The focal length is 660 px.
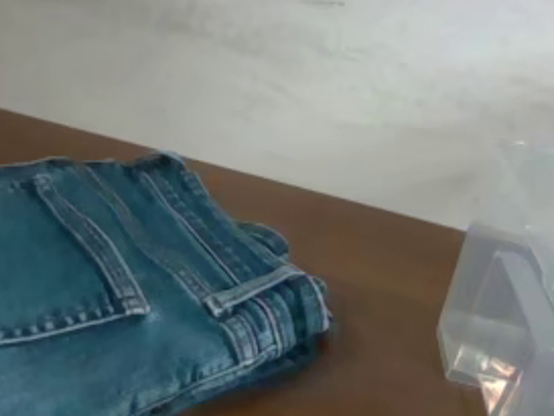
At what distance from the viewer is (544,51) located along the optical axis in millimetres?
564

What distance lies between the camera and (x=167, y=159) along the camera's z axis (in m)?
0.49

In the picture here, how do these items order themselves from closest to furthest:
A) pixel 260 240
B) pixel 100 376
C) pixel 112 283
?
pixel 100 376 < pixel 112 283 < pixel 260 240

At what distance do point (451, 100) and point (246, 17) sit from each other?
193 millimetres

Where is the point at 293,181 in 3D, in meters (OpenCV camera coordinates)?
(0.014, -0.025, 0.639)

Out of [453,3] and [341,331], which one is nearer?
[341,331]

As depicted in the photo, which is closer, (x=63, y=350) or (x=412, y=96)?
(x=63, y=350)

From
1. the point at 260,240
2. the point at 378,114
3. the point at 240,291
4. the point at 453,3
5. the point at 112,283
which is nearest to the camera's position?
the point at 112,283

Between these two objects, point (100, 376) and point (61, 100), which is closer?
point (100, 376)

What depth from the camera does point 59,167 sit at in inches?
17.15

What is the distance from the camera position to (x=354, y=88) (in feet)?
1.95

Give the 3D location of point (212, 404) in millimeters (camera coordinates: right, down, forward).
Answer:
(-36, 107, 352)

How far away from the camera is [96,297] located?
12.56 inches

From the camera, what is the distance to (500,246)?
374 mm

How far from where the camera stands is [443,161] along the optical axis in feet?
2.01

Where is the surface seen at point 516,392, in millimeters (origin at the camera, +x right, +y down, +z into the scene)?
(125, 97, 351)

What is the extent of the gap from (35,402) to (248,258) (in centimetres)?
16.3

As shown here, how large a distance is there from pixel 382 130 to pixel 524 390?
0.33 metres

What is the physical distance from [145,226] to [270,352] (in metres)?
0.12

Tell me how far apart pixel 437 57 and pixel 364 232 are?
0.16 meters

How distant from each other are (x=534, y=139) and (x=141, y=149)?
35.8 cm

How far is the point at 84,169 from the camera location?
44.5cm

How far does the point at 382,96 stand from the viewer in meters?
0.59
